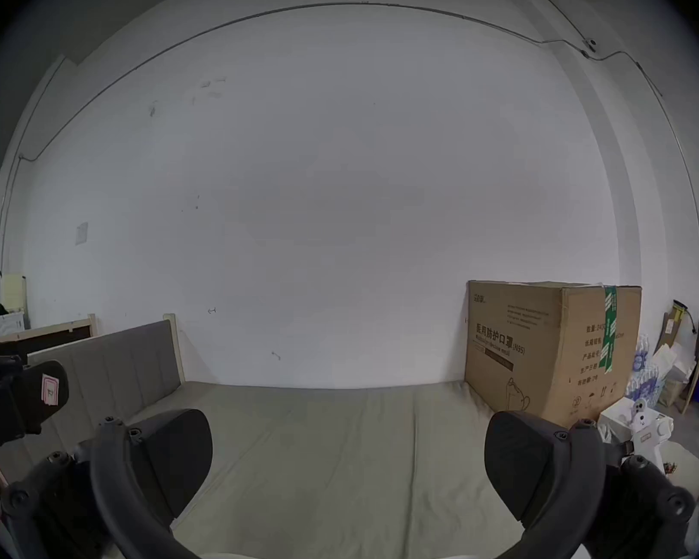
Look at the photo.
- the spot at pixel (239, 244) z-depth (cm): 108
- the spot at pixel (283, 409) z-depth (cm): 86
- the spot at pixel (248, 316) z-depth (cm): 108
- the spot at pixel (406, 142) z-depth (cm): 105
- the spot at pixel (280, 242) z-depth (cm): 107
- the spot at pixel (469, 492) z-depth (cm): 38
